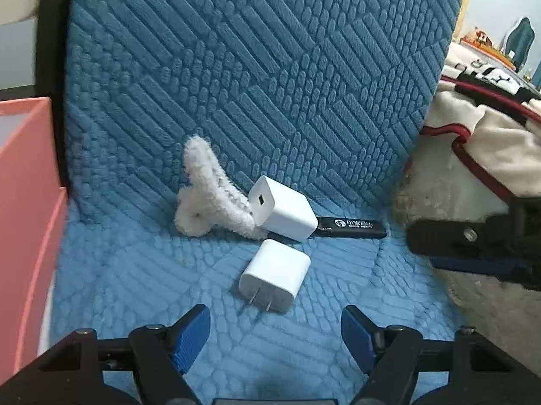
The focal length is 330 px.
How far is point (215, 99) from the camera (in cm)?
24.7
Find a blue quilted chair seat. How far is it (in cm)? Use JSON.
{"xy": [306, 75], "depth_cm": 25.8}
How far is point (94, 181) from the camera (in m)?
0.240
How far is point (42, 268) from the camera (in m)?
0.182
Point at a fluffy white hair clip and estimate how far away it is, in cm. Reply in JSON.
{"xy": [211, 202], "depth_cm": 25.2}
